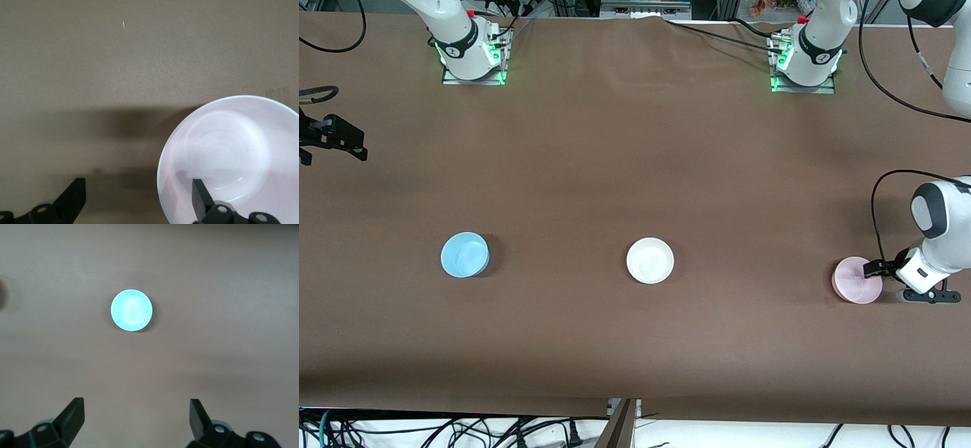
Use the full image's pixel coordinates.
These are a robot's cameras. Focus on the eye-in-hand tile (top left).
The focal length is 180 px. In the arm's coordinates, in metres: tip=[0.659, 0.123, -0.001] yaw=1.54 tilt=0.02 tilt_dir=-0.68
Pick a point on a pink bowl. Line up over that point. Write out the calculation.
Pink bowl: at (233, 154)
Going straight down, the gripper lands at: (140, 177)
Offset right in the image: about 0.088 m
Offset up in the image: about 0.021 m
Image right, in the arm's axes = (cos(yaw), sin(yaw)) = (cos(1.54), sin(1.54)) = (0.031, 1.000)
Image up, in the arm's axes = (-sin(yaw), cos(yaw)) = (-1.000, 0.031)
Move = offset right * image right + offset up * image up = 0.088 * (0.031, 1.000) + 0.021 * (-1.000, 0.031) = (-0.018, 0.089) m
Target = tip + move = (0.659, 0.123) + (-0.018, 0.089) = (0.641, 0.212) m
Distance to move = sqrt((-0.018)^2 + 0.089^2) = 0.091 m
Lined up before moving (within 0.02 m)? 0.091 >= 0.02, so no
